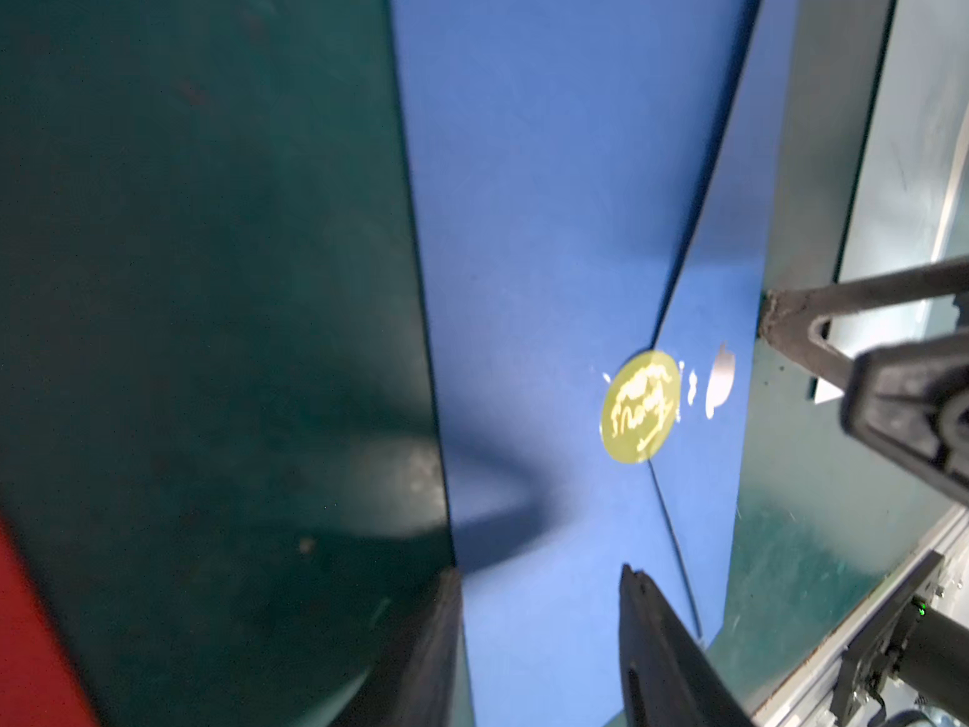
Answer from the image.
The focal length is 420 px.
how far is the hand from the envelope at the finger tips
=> 9.8 centimeters
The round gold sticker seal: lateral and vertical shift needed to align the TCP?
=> 2.7 centimeters right / 2.3 centimeters up
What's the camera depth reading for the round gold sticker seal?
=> 11.7 centimeters
